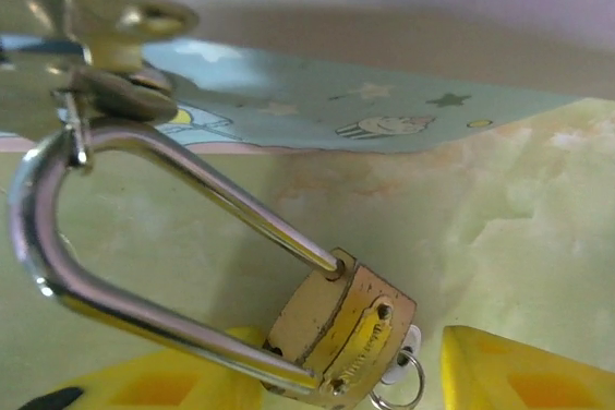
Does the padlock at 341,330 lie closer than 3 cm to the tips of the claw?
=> Yes
